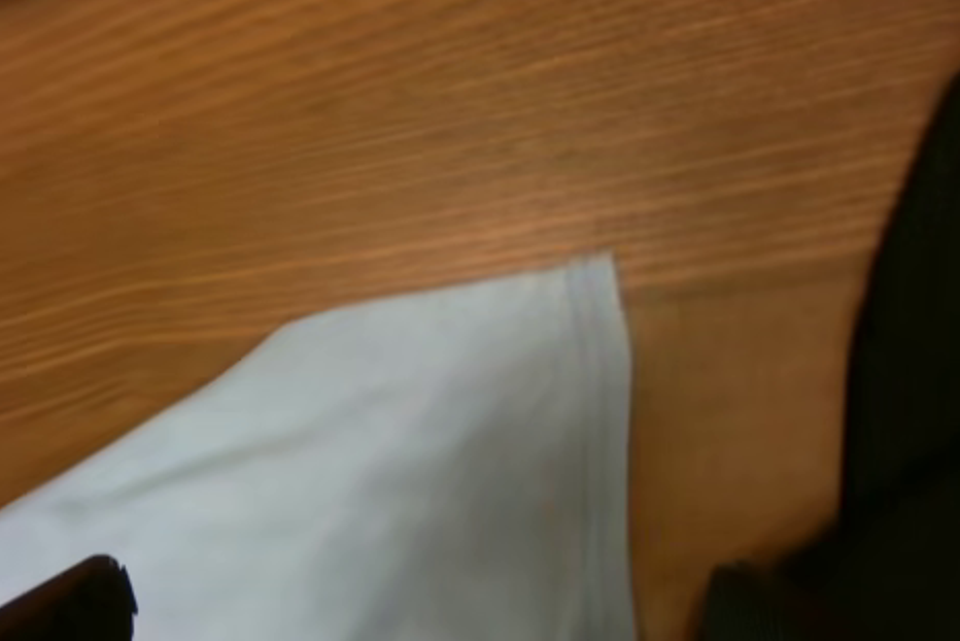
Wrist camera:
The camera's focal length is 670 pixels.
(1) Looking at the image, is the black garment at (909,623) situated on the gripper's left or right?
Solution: right
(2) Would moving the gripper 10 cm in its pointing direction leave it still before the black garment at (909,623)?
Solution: no
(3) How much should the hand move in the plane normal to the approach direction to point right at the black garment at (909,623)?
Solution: right by 14.6 cm, then down by 8.4 cm
